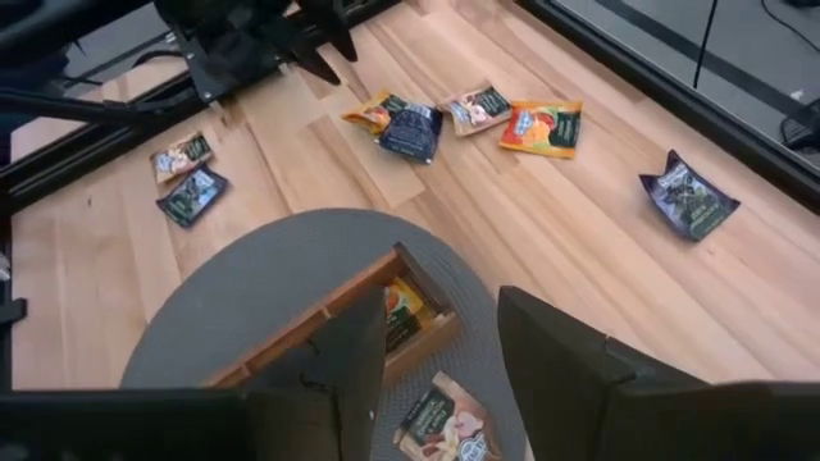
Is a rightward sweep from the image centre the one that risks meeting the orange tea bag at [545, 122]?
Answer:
Yes.
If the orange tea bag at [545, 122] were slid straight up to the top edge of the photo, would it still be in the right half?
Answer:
Yes.
